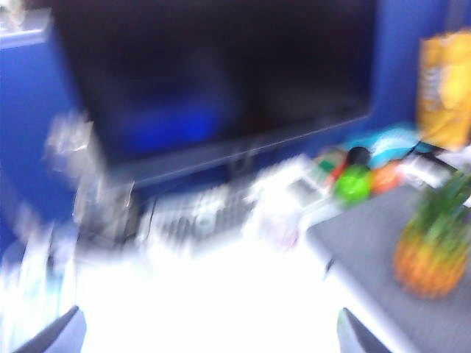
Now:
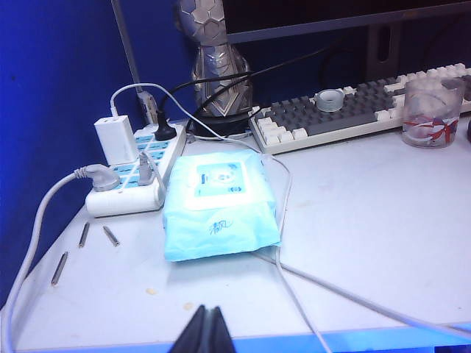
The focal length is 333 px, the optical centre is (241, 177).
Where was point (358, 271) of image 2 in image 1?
out of view
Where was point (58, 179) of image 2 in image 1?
out of view
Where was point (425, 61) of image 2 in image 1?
[272, 162]
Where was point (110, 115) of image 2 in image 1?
out of view
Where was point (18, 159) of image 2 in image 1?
out of view
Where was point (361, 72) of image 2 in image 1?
[226, 175]
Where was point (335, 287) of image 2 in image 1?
out of view
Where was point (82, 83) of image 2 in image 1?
out of view
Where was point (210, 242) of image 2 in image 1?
out of view
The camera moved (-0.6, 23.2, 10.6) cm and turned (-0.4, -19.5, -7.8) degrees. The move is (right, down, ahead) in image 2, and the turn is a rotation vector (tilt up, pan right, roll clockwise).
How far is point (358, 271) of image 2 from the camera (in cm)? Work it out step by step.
In image 1: out of view, so can't triangulate
Depth ≈ 31.4 cm
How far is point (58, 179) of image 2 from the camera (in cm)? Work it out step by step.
In image 1: out of view, so can't triangulate
Depth ≈ 45.4 cm
